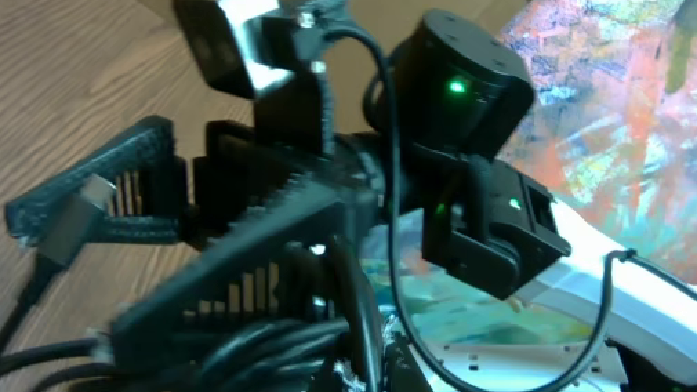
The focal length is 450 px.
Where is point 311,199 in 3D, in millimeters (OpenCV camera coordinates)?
(-12, 1, 150)

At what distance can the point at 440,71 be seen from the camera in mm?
211

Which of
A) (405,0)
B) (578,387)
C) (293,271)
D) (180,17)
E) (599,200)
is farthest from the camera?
(599,200)

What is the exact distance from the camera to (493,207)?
0.248 metres

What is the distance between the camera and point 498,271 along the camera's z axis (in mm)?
247

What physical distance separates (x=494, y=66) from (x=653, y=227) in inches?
41.08

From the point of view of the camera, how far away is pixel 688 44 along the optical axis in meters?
0.738

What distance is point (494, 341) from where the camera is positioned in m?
1.336

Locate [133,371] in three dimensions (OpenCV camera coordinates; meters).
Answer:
(-0.063, 0.052, 0.136)

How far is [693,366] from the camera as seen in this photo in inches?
12.40

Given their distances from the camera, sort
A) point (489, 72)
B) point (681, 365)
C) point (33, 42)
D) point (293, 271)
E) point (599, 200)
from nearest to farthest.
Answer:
point (293, 271)
point (489, 72)
point (681, 365)
point (33, 42)
point (599, 200)

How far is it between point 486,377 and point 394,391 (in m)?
0.349

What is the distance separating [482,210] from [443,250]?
0.031 meters

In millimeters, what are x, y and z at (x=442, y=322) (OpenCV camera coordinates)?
(276, 370, 1295)

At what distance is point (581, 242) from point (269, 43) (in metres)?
0.225

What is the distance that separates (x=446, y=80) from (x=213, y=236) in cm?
14.1

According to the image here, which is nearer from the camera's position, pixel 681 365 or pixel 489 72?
pixel 489 72

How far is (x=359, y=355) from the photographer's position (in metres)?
0.079

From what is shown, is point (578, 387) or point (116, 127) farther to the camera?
point (116, 127)

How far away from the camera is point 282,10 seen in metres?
0.172

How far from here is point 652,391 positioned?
1.138ft

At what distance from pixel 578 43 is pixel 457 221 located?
67.4cm

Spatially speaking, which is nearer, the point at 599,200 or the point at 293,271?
the point at 293,271
